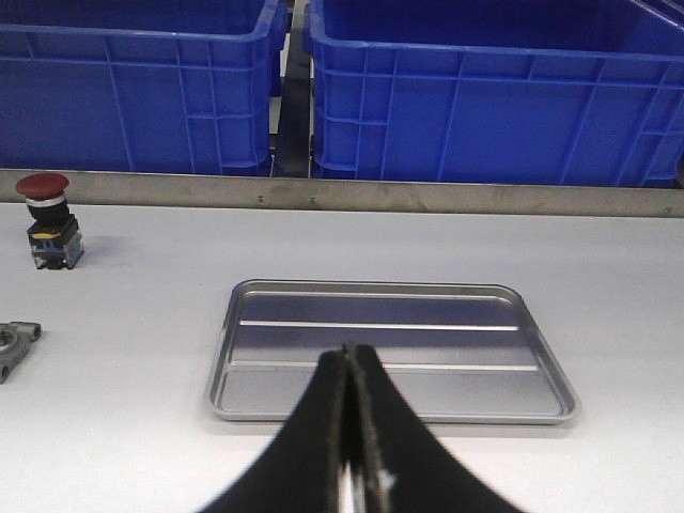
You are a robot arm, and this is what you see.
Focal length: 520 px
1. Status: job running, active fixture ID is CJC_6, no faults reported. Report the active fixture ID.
CJC_6
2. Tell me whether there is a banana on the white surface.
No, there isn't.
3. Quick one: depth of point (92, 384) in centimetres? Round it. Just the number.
35
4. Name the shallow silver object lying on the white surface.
A metal tray
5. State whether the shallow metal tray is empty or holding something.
The metal tray is empty.
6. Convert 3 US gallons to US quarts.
3 US gallons is equal to 12 US quarts.
